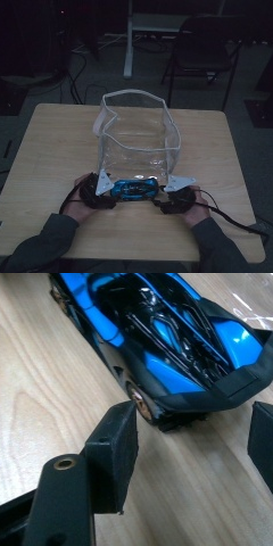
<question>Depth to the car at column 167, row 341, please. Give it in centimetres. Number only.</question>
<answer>8.9</answer>
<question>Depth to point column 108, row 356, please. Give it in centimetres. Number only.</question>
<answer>10.7</answer>
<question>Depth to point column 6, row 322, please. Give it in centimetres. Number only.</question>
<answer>16.3</answer>
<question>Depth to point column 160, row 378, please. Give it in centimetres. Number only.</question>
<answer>8.3</answer>
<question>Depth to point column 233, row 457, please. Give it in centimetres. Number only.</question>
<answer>11.1</answer>
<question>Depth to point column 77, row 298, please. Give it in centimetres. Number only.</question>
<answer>11.8</answer>
